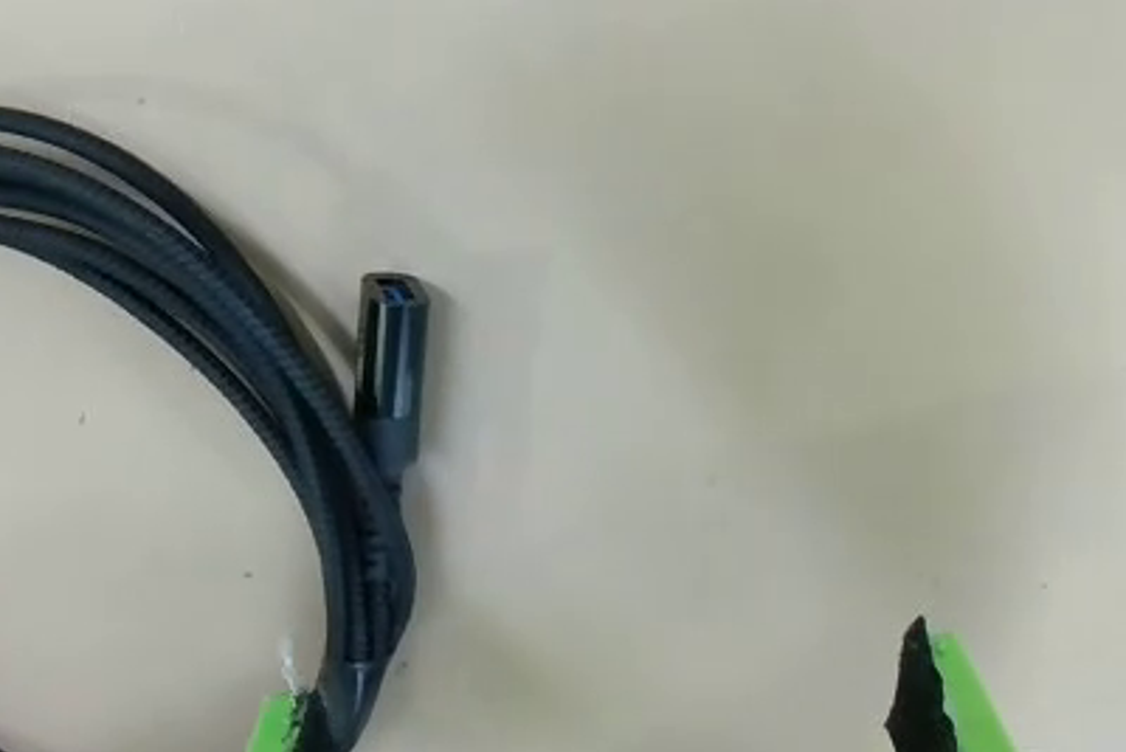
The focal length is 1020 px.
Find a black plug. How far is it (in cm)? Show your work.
Location: (395, 302)
Edge pixels: (382, 473), (397, 274)
Size in the image = √((397 − 382)² + (473 − 274)²) = 200 px
Physical size ≈ 3.5 cm
Depth = focal length × physical size / size in the image = 1020 × 3.5 / 200 = 17.9 cm
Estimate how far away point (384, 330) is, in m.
0.167
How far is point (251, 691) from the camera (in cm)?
21.8
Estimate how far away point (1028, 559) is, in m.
0.187
